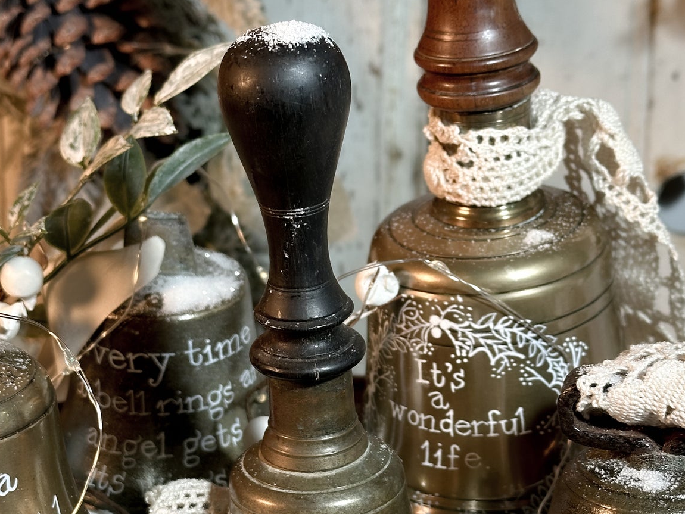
Operator: What depth would a depth sensor at the camera report for the brass hand bell at <310, 371>?
Robot: 44 cm from the camera.
Operator: how long the turned wood handle at <293, 189> in real life
Robot: It measures roughly 8 cm.
Operator: The pine cone at <65, 16> and the turned wood handle at <293, 189>: which of them is farther from the lens?
Robot: That's the pine cone.
